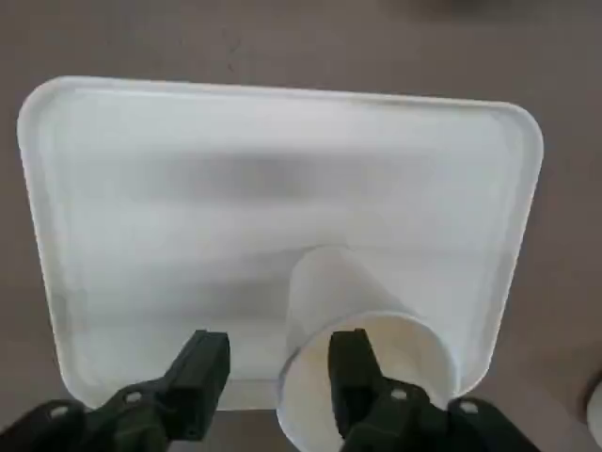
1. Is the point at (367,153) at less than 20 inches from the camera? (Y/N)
Y.
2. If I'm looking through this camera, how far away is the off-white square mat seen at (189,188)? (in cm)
It's roughly 21.8 centimeters from the lens.
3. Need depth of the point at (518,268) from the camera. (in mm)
Looks like 262 millimeters.
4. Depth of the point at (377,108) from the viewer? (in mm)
215 millimeters or so.
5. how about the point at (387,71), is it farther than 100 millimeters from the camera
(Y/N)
Y.
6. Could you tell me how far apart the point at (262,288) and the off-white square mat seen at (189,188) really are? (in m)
They're about 0.080 meters apart.
